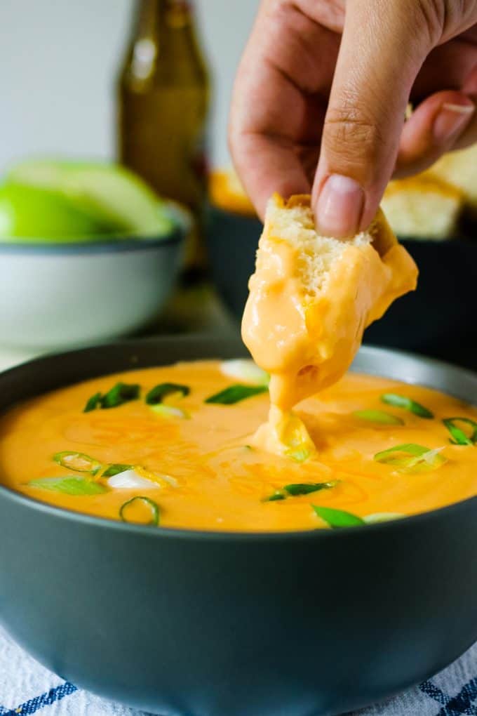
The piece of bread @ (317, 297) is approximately 31 mm in width.
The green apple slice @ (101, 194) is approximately 23 mm in width.
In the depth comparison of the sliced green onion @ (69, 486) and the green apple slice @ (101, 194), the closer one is the sliced green onion.
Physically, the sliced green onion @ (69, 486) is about 18 mm in length.
